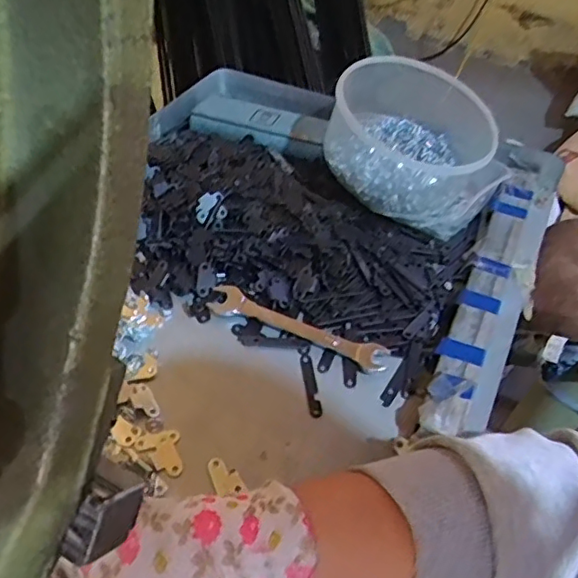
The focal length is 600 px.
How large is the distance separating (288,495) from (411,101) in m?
0.46

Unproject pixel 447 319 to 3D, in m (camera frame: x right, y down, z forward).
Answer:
(0.122, 0.023, 0.460)

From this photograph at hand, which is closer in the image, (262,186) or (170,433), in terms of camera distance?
(170,433)

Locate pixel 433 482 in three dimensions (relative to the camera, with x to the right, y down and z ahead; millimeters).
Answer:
(72, 96, 296)

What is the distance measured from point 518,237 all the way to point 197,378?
12.28 inches

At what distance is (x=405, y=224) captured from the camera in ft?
1.77

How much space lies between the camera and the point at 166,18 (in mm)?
1629

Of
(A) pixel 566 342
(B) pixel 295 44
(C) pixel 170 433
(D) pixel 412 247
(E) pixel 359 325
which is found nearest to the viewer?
(C) pixel 170 433

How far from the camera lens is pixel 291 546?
10.37 inches

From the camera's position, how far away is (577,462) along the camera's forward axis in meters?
0.32

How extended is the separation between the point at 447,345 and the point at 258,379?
138 mm

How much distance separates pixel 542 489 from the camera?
0.980ft

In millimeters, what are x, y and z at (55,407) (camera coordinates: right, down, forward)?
(-55, 28, 140)

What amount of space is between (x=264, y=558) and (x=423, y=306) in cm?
27.0

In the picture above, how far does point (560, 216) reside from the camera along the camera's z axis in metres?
1.81

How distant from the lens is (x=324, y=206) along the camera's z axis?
554 mm

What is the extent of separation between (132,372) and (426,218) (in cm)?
28.8

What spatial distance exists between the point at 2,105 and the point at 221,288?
13.96 inches

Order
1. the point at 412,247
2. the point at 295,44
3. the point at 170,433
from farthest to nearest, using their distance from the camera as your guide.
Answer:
the point at 295,44
the point at 412,247
the point at 170,433

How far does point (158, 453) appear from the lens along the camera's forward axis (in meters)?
0.39

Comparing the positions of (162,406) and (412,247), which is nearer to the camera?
(162,406)

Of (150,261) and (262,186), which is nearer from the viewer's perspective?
(150,261)

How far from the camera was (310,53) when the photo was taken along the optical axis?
5.015ft
